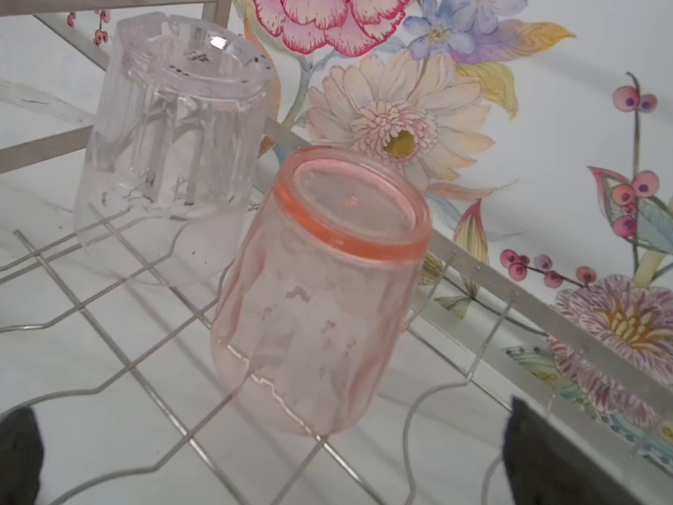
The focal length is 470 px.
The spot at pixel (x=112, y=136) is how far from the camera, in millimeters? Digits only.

182

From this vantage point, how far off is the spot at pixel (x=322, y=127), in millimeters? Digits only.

379

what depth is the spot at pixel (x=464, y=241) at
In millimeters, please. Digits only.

360

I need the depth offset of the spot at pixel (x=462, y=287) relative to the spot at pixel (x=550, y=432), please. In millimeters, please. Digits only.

276

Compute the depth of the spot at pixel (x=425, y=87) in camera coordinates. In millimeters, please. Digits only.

328

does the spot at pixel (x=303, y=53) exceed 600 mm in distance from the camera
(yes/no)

no

